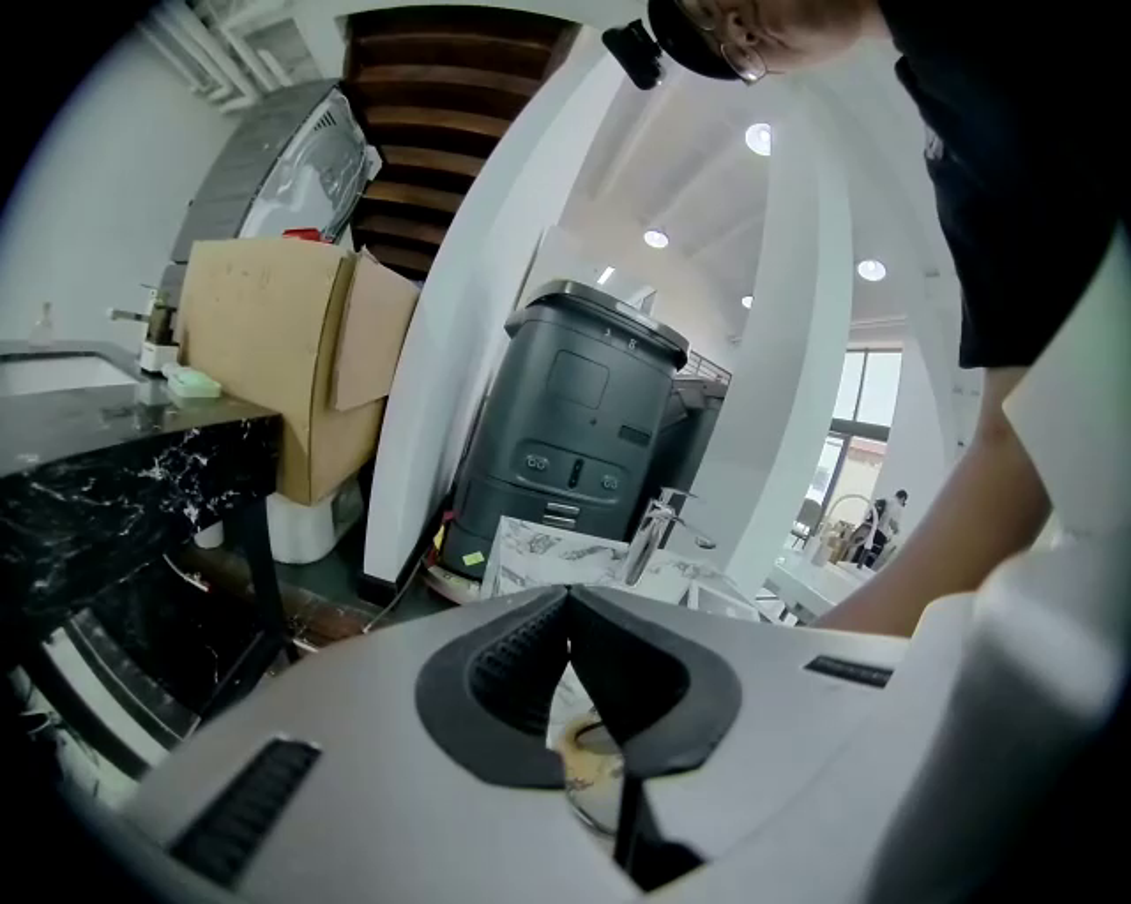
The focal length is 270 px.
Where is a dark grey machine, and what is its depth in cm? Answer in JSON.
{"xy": [562, 444], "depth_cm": 72.6}
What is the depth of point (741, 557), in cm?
55.6
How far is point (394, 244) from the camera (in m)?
1.587
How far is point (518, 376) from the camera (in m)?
0.697
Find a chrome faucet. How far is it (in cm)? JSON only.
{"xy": [661, 512], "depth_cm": 39.0}
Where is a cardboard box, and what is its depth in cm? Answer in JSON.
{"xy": [336, 299], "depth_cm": 29.5}
